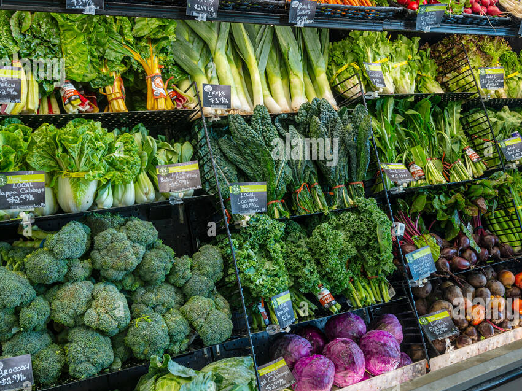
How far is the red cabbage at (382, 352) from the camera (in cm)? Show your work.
Edges: (379, 329), (379, 375)
Real size ≈ 23.5 cm
Apparent size = 375 − 329 = 46 px
Focal length ≈ 520 px
Depth = focal length × real size ÷ apparent size = 520 × 23.5 ÷ 46 = 265.7 cm
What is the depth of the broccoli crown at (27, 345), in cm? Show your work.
Edges: (2, 345), (52, 341)
Real size ≈ 19.0 cm
Apparent size = √((52 − 2)² + (345 − 341)²) = 50 px
Depth = focal length × real size ÷ apparent size = 520 × 19.0 ÷ 50 = 197.6 cm
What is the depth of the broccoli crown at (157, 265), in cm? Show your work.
Edges: (167, 245), (144, 281)
Real size ≈ 18.4 cm
Apparent size = √((167 − 144)² + (281 − 245)²) = 43 px
Depth = focal length × real size ÷ apparent size = 520 × 18.4 ÷ 43 = 222.5 cm
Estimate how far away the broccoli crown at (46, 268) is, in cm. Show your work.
Edges: (24, 266), (67, 266)
Real size ≈ 16.7 cm
Apparent size = 67 − 24 = 43 px
Depth = focal length × real size ÷ apparent size = 520 × 16.7 ÷ 43 = 202.0 cm
